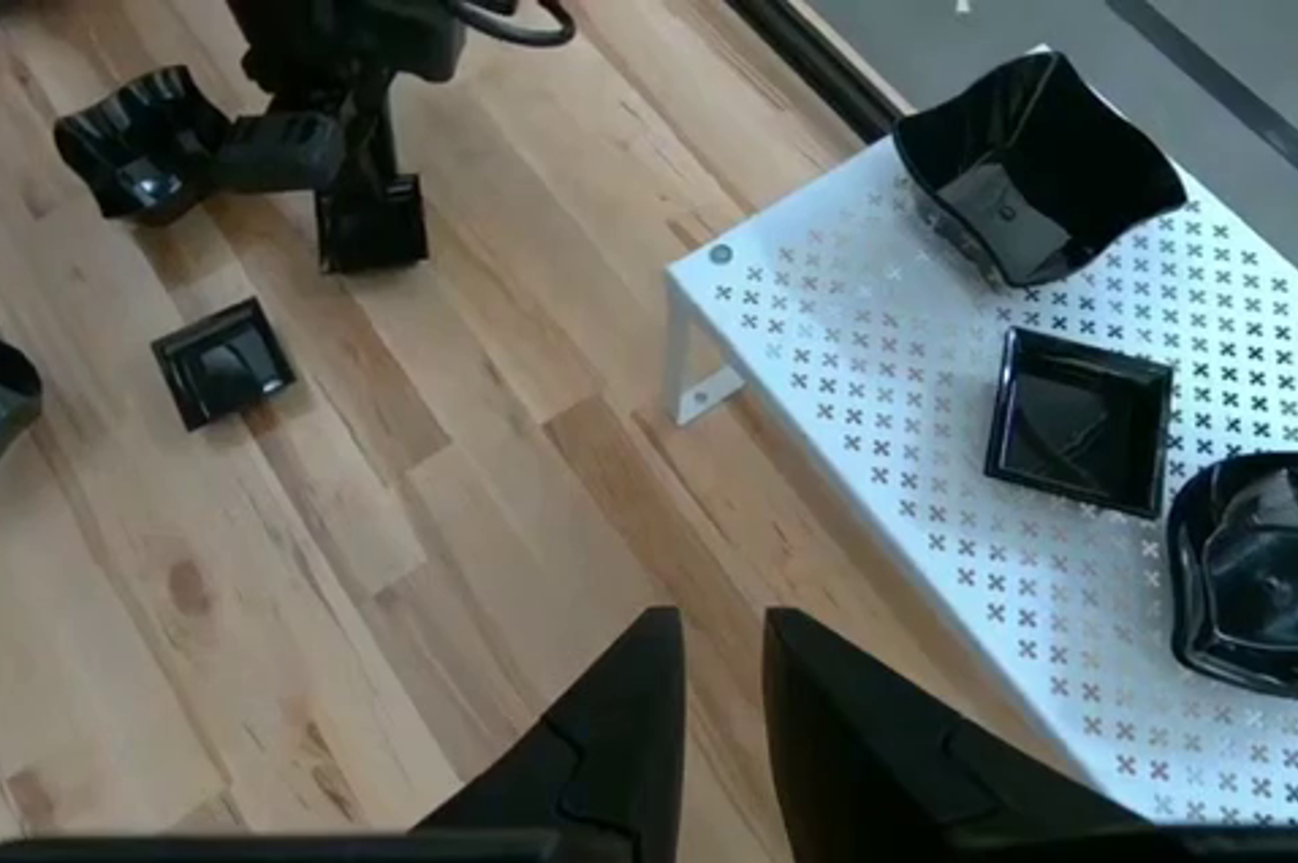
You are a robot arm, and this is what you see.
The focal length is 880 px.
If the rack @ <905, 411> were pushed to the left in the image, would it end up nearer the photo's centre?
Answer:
yes
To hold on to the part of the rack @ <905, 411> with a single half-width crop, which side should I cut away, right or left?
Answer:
left
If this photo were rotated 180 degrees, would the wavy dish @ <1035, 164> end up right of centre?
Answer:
no
